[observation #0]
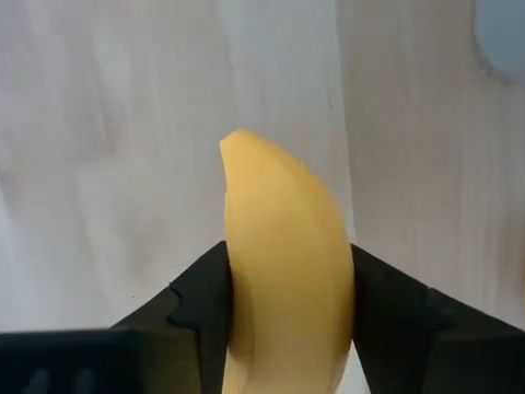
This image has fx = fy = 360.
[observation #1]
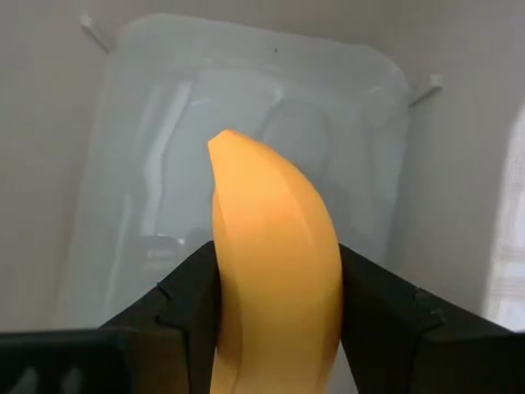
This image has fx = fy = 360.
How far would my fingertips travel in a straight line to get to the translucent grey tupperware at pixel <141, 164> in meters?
roughly 0.067 metres
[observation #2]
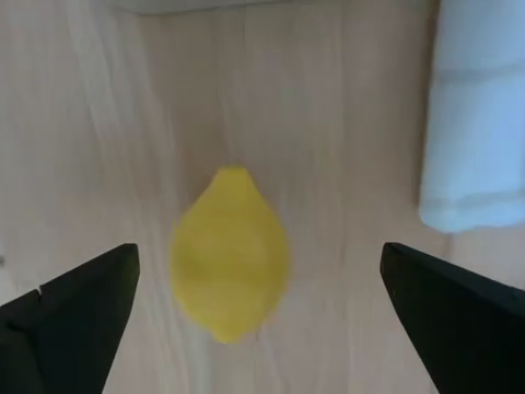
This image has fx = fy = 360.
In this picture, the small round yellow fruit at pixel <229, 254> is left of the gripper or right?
left
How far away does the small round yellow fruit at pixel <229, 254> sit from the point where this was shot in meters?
roughly 0.116 metres
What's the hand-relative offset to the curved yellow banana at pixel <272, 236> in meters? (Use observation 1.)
left 0.004 metres / up 0.018 metres / back 0.018 metres
